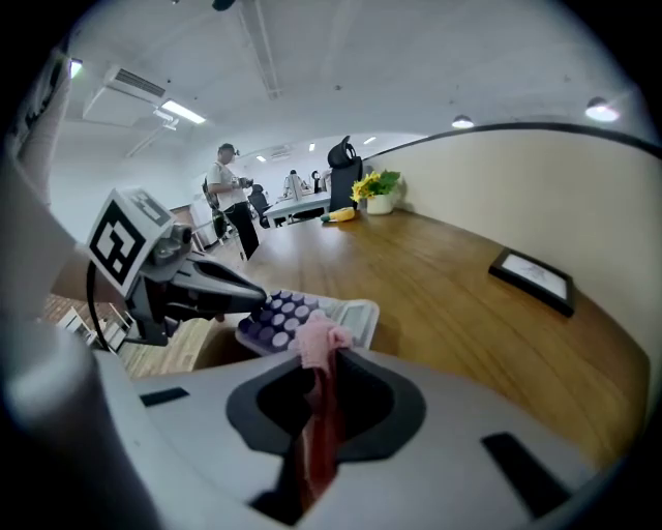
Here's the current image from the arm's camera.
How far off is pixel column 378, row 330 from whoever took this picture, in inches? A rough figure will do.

6 inches.

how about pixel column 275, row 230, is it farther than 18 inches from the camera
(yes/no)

Yes.

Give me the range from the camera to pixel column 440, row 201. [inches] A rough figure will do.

17 inches.

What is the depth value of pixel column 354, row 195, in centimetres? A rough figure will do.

66 centimetres.

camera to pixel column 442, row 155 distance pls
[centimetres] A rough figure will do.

35 centimetres.

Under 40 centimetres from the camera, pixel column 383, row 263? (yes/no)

Yes.

